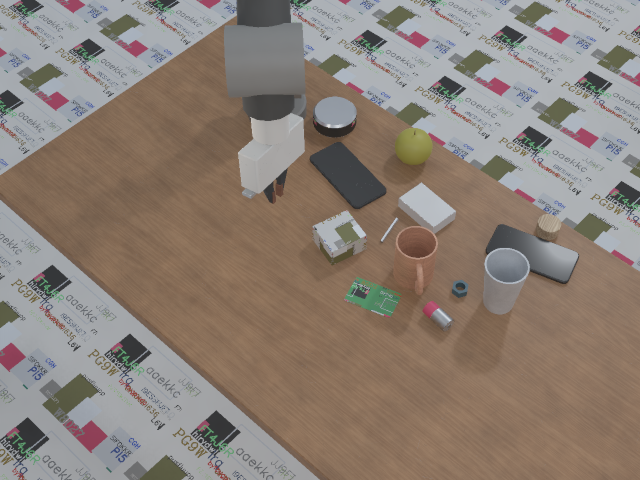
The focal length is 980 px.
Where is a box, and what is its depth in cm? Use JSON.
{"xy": [339, 237], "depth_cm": 170.6}
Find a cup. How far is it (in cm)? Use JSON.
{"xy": [504, 271], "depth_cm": 164.5}
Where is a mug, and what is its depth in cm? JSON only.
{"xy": [411, 267], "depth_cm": 163.8}
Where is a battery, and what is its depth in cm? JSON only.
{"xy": [438, 316], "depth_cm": 162.5}
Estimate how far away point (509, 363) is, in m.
1.60
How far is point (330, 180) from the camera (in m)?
1.83
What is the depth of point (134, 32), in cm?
337.7
